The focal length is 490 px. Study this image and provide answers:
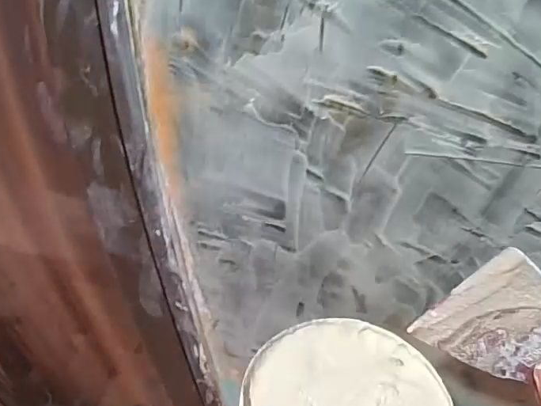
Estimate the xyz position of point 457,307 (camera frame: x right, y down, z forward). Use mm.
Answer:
(122, 67, 298)

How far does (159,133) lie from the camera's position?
0.42m

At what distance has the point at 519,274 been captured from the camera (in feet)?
0.82

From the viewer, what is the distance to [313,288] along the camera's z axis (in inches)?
18.96

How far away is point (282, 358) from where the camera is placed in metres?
0.33

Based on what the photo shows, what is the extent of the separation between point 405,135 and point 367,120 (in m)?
0.03

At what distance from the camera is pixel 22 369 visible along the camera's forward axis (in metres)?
1.51

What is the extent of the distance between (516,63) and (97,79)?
34.2cm

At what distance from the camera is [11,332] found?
1.41 metres

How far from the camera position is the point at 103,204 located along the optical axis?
0.52 metres

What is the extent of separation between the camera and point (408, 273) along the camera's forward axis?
1.400ft

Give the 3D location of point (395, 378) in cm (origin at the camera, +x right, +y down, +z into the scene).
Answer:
(9.1, 12.8, 33.2)

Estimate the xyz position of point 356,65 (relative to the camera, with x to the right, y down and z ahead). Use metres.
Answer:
(0.056, -0.099, 0.334)

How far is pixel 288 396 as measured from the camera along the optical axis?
1.022 ft

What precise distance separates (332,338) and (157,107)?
0.792ft
